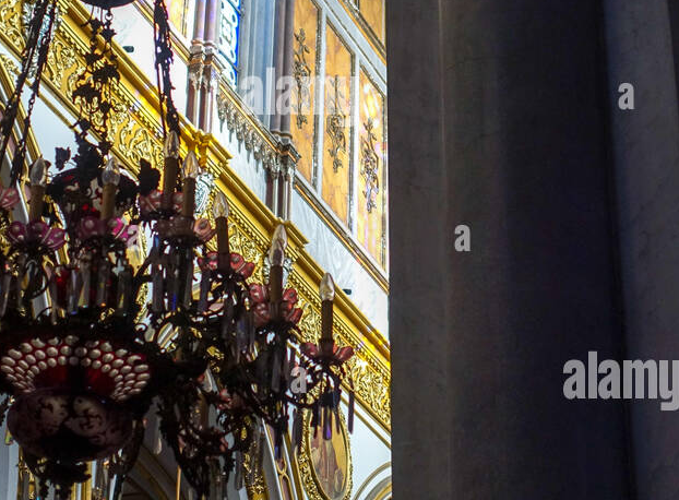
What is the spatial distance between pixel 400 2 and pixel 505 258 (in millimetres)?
708

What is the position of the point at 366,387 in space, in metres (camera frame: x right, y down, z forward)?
(0.25, 1.27, 14.80)

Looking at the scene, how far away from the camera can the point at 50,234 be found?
252 inches

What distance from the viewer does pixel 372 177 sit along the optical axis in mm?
16296

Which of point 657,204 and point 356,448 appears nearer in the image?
point 657,204

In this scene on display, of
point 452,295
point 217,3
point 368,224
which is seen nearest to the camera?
point 452,295

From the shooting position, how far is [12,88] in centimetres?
970

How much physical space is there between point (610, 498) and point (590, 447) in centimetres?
8

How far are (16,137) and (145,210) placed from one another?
11.5 feet

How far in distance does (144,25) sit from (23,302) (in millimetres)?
5480

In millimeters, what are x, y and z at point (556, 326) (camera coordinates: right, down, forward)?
(331, 117, 2436)

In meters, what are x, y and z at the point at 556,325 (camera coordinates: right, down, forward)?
(0.33, 0.12, 2.44)

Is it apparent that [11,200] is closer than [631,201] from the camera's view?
No

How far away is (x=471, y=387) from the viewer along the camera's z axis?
243 cm

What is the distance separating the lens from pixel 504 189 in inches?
100

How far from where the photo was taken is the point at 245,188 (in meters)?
12.8

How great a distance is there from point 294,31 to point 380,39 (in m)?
2.61

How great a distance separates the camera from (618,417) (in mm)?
2411

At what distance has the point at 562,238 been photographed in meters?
2.50

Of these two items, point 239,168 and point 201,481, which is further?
point 239,168

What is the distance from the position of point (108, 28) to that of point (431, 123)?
5321mm

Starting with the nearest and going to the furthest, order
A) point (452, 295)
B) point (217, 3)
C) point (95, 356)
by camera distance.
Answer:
point (452, 295) < point (95, 356) < point (217, 3)

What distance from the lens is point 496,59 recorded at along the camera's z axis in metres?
2.64
